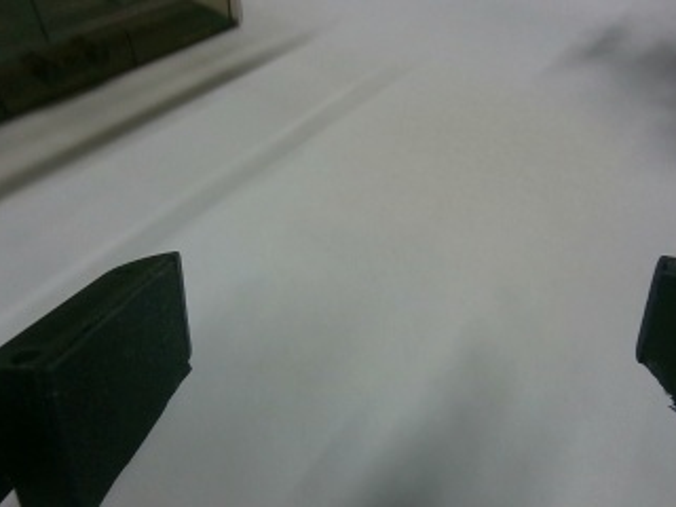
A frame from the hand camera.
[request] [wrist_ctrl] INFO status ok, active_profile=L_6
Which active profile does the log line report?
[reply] L_6
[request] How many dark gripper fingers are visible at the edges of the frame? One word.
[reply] Two
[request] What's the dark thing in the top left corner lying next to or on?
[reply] The white surface
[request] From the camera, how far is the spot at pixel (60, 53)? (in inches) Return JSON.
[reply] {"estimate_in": 9.3}
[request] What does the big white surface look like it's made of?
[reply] It looks like white fabric, such as a sheet or cloth.
